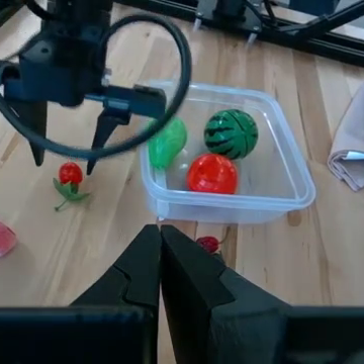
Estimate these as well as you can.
- How far should the end effector advance along its axis to be level with the striped green melon ball near (231, 132), in inches? Digits only.
= 10.4
- How far ahead, along the approach direction, is the red ball near (212, 173) from the gripper fingers, in inches? Digits only.
= 8.9
- Does the striped green melon ball near (231, 132) lie on the left-hand or right-hand side of the gripper?
= right
- Is the red ball near (212, 173) to the gripper's left or to its right?
= right
